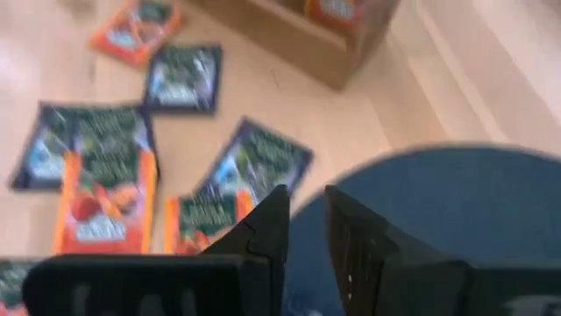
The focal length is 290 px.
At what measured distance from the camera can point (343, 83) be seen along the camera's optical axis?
0.802 ft

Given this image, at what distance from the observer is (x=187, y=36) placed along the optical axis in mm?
279

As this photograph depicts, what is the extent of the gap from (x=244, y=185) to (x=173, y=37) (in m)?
0.172

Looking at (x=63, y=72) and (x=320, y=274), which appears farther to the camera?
(x=63, y=72)

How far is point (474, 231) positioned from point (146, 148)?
25.4 cm

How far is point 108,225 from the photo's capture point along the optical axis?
0.659 feet

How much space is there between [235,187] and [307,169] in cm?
5.7

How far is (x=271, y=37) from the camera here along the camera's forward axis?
251mm

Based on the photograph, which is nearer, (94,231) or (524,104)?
(94,231)

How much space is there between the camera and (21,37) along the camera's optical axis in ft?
0.926

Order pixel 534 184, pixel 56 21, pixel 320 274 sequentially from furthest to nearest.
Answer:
pixel 56 21
pixel 534 184
pixel 320 274

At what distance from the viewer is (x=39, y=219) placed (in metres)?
0.210

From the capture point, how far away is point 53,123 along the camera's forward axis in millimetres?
238

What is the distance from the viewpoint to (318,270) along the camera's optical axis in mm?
193

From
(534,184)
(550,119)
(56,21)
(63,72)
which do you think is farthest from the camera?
(56,21)

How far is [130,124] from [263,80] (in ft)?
0.391

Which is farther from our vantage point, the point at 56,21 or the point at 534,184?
the point at 56,21

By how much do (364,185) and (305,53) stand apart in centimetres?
11.8

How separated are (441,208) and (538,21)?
22.9 centimetres

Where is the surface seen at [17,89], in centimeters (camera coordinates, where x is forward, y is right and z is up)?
(25.7, -23.7, 6.4)

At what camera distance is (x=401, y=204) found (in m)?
0.210

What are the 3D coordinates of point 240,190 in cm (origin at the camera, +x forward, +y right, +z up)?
(21.2, -2.8, -2.3)

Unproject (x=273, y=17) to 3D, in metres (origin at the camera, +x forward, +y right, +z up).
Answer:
(0.230, -0.003, 0.114)
